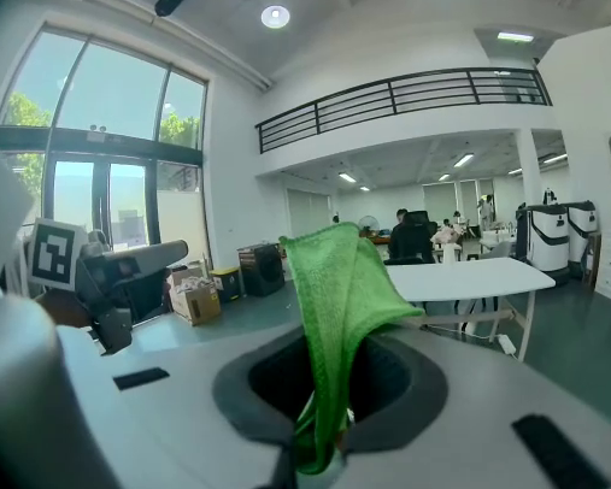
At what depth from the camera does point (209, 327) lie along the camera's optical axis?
2213 mm

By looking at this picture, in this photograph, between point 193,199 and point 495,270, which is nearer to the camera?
point 495,270

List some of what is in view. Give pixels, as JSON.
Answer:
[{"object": "cloth", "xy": [333, 296]}]

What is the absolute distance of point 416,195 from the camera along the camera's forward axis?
18.402 ft

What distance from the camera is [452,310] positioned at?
5.445 ft

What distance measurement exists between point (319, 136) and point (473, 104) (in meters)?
2.705

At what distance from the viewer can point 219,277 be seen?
2872mm

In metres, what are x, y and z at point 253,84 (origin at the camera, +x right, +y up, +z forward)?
(-1.402, 3.785, 3.445)

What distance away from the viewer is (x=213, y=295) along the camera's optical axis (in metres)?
2.487

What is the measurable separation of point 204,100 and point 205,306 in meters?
3.863

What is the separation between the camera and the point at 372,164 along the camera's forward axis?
405.1 cm

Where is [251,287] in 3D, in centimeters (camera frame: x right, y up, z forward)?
(-95.6, -75.1, 317.3)

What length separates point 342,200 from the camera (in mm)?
7007

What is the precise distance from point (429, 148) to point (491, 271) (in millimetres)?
3280

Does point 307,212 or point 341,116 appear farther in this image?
point 307,212

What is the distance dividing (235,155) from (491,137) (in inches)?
207.43

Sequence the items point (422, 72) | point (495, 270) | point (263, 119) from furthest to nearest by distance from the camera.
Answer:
point (263, 119) → point (422, 72) → point (495, 270)

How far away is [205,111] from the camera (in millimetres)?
2962
